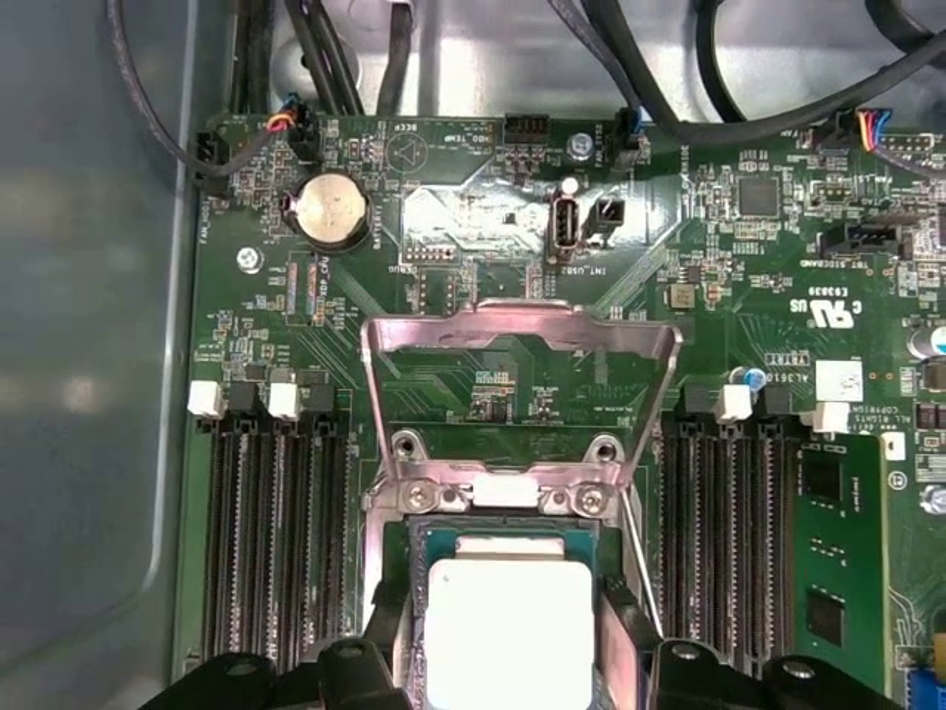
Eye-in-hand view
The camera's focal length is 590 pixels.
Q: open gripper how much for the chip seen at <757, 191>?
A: Approximately 1.2 cm.
